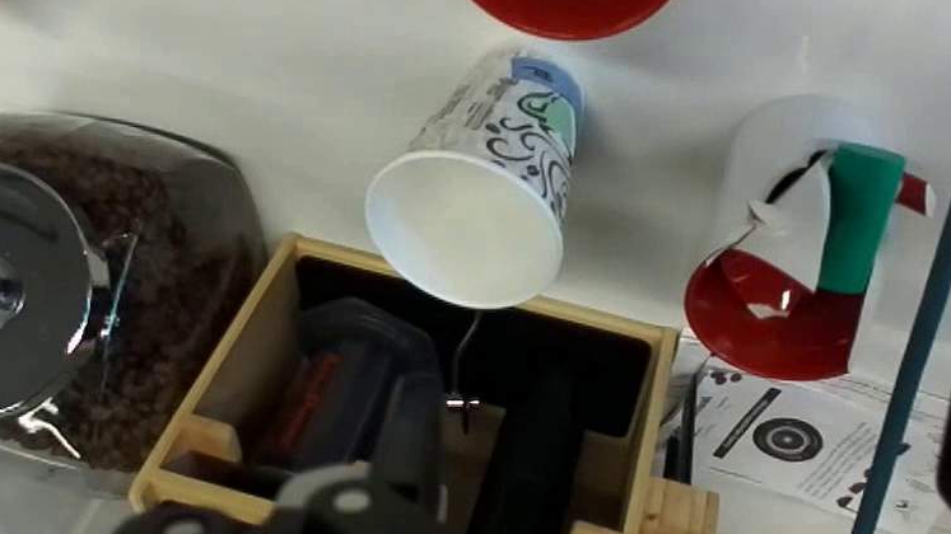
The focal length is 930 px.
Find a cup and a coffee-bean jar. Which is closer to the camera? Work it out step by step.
Cup: pixel (470, 193), depth: about 39.5 cm
Coffee-bean jar: pixel (63, 257), depth: about 45.9 cm
Compare the depths: 39.5 < 45.9
Closer: cup
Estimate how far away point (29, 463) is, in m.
0.625
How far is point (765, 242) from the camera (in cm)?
36.3
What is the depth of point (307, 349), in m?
0.580
